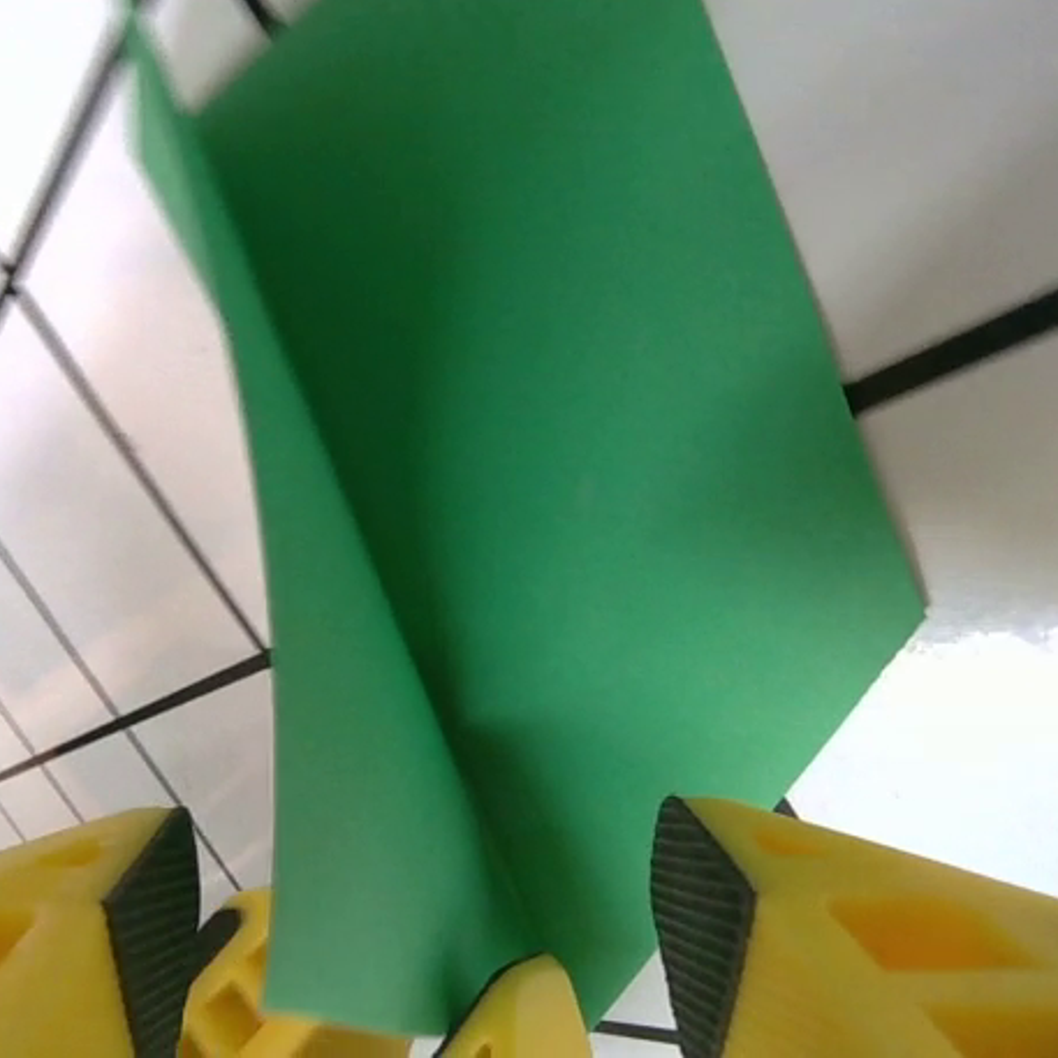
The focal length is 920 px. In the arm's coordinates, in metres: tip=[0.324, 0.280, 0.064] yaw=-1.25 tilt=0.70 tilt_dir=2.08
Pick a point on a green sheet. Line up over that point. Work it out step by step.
Green sheet: pixel (586, 570)
Where the gripper would land: (653, 601)
Gap right in the picture ≈ -0.010 m
Gap up in the picture ≈ 0.001 m
Picture right, in the arm's axes = (cos(yaw), sin(yaw)) = (cos(-1.25), sin(-1.25)) = (0.315, -0.949)
Picture up, in the arm's axes = (-sin(yaw), cos(yaw)) = (0.949, 0.315)
Move = gap right * picture right + gap up * picture up = -0.010 * (0.315, -0.949) + 0.001 * (0.949, 0.315) = (-0.002, 0.010) m
Target = tip + move = (0.324, 0.280) + (-0.002, 0.010) = (0.322, 0.290) m
Distance to move = sqrt((-0.002)^2 + 0.010^2) = 0.010 m
Already lined up (within 0.02 m)? 0.010 < 0.02, so yes
